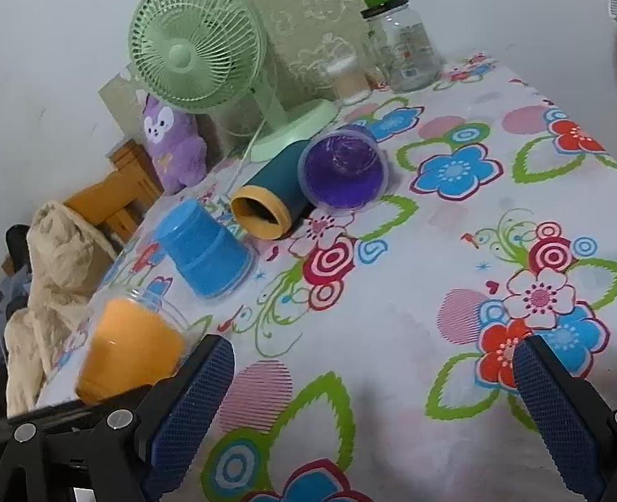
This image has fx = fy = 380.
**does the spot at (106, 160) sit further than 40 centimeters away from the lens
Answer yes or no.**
Yes.

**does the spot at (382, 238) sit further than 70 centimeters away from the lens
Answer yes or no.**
No.

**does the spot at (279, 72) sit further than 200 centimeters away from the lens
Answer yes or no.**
No.

